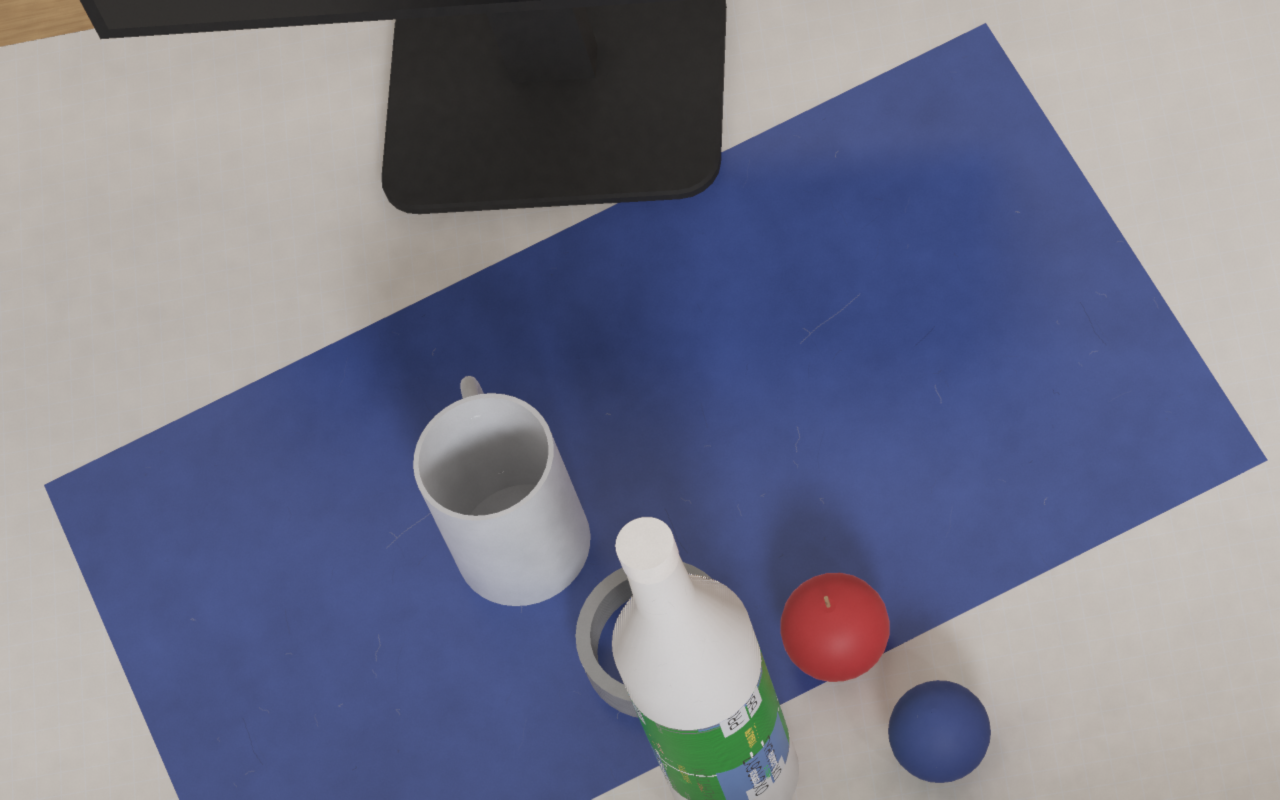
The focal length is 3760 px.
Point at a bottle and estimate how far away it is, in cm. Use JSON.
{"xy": [698, 677], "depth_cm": 199.2}
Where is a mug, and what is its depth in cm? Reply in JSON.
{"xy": [492, 476], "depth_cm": 227.6}
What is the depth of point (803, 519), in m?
2.251
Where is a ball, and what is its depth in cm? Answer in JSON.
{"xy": [939, 731], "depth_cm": 211.0}
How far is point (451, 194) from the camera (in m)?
2.395
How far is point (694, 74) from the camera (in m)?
2.407
